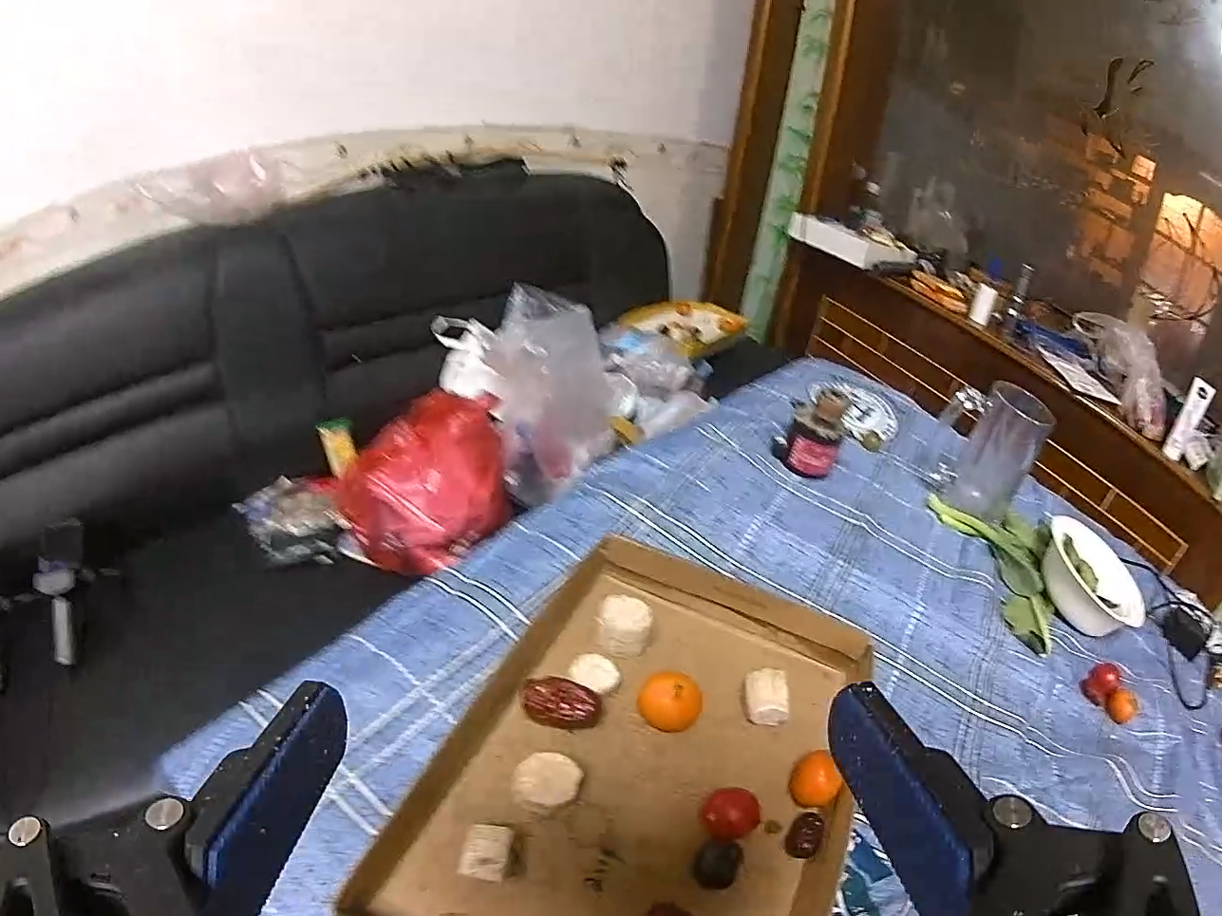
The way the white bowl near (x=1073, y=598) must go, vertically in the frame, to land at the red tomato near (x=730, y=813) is down.
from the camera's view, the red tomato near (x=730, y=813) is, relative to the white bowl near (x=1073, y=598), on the left.
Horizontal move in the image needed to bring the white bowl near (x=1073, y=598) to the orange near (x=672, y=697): left.
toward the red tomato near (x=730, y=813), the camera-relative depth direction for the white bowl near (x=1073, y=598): closer
